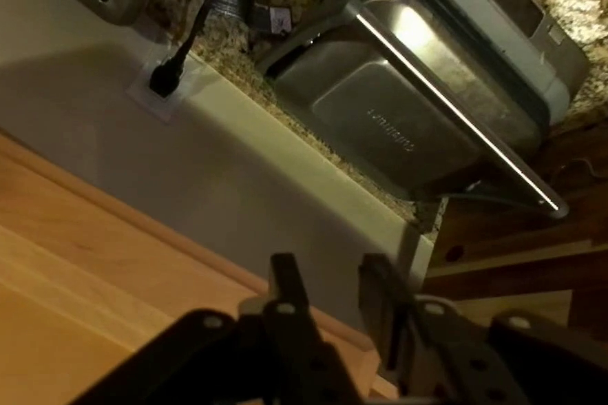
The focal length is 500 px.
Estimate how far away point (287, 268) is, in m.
0.16
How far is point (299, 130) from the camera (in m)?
0.78
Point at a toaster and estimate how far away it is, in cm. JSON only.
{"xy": [418, 138], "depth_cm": 60.9}
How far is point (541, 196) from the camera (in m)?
0.54
